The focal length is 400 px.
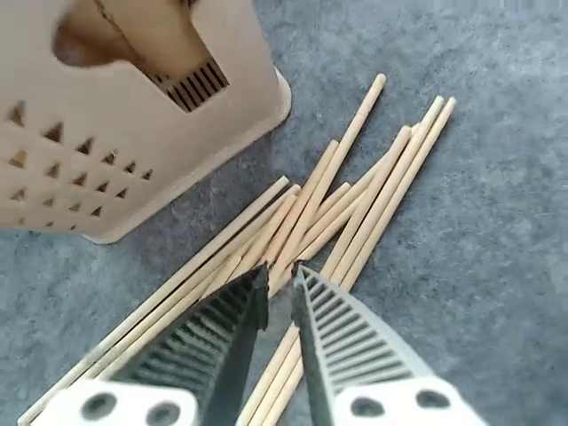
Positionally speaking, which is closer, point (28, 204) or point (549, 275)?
point (28, 204)

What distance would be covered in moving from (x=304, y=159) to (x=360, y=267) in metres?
0.06

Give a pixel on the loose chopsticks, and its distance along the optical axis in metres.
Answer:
(355, 203), 0.200 metres

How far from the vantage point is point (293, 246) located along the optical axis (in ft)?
0.65

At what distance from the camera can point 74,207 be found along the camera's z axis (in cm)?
17.7

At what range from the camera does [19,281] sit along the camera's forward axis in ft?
0.77

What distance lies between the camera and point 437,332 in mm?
187

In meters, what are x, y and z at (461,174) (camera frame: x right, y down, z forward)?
(0.087, -0.019, 0.198)

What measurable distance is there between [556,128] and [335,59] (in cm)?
11.5

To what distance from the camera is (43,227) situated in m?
0.18

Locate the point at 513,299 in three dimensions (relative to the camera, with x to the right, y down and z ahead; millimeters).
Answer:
(105, 40, 184)

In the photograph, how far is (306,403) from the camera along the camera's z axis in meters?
0.19

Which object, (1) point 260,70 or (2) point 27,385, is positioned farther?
(2) point 27,385

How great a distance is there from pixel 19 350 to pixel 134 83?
0.18 m

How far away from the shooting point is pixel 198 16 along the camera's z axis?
12.5 centimetres

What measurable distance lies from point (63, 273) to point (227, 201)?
4.10 inches

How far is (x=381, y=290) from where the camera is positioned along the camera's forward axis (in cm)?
19.5
